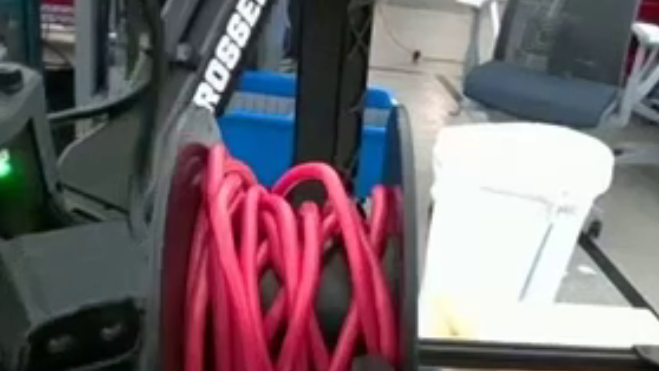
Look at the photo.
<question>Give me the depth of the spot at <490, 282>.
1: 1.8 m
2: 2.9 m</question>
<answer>1</answer>
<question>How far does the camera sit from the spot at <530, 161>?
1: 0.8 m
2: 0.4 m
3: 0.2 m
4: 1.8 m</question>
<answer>4</answer>
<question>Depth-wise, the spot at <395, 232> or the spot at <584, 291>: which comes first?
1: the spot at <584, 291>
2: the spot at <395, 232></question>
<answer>2</answer>
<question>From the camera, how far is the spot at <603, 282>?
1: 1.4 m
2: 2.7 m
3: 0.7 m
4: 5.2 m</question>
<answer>2</answer>
